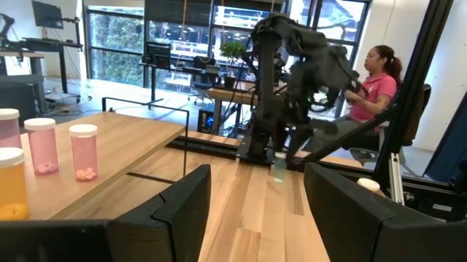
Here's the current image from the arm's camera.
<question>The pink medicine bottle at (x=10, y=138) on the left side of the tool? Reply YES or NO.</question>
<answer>YES</answer>
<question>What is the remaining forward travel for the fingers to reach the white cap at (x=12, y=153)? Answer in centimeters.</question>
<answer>7 centimeters</answer>
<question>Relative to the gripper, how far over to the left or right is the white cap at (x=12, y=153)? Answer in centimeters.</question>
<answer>19 centimeters to the left</answer>
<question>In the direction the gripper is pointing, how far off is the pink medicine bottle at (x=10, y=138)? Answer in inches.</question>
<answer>6 inches</answer>
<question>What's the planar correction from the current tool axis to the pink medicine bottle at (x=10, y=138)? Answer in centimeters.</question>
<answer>28 centimeters to the left, 5 centimeters down</answer>
